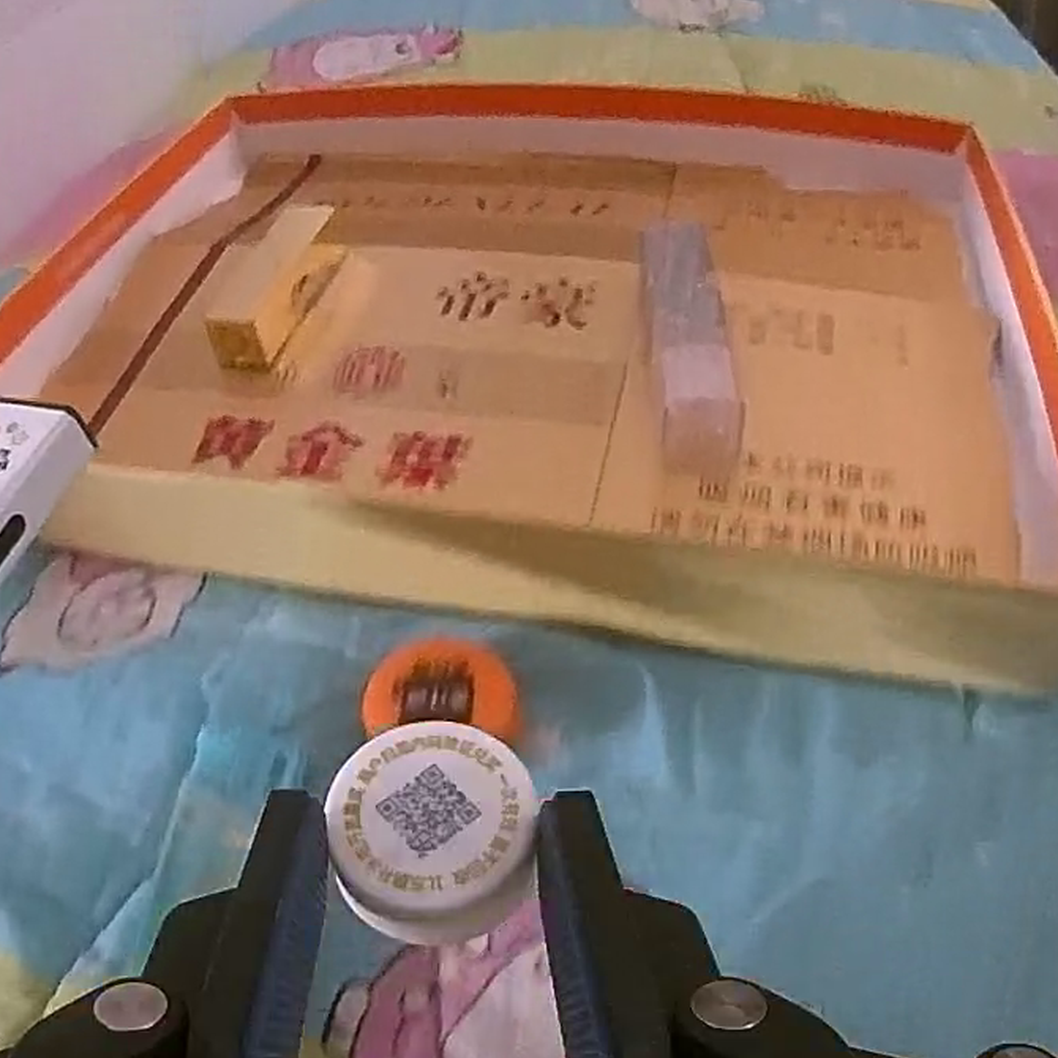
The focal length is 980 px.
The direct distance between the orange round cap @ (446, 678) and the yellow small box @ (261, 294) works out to 14 cm.
